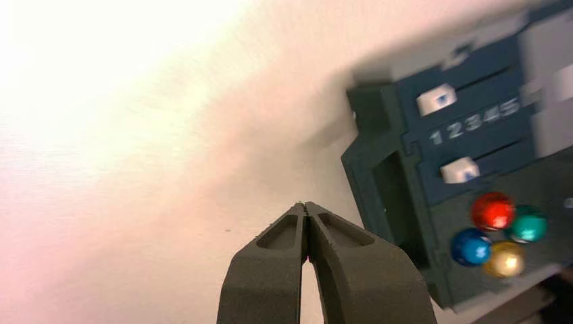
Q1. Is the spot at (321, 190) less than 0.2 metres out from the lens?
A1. nope

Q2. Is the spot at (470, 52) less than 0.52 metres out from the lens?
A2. yep

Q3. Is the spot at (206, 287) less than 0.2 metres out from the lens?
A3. nope

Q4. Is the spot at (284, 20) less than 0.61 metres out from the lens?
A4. yep

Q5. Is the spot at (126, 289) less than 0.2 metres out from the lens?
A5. nope

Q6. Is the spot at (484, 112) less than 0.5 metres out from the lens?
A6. yep

